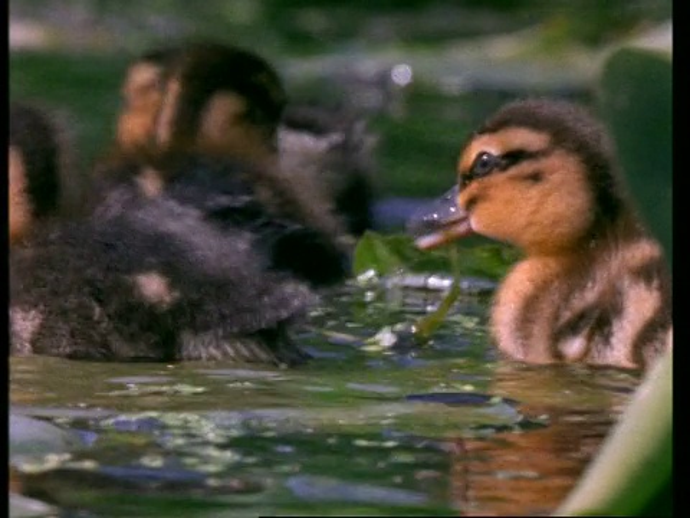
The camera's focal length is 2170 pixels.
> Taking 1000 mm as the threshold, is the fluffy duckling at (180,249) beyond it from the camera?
Nope.
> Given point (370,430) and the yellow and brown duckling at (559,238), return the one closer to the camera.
Point (370,430).
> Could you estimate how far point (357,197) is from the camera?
58.6 cm.
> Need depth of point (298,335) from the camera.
56.3 cm.
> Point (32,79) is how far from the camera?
55.8 cm.
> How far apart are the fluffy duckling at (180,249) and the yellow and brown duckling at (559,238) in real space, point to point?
10.1 cm.
